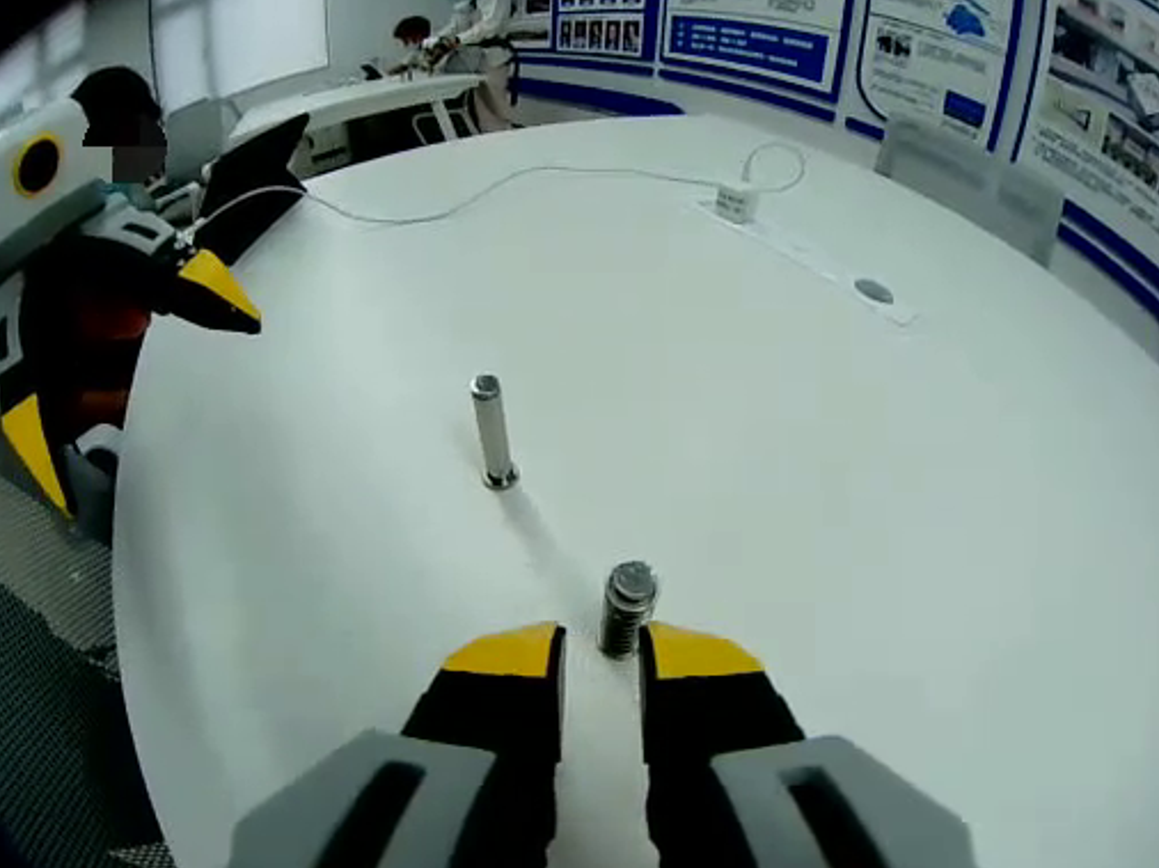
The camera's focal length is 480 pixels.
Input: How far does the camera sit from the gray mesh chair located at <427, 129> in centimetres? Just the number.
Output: 199.2
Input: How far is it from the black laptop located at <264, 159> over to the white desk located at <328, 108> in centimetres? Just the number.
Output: 160.5
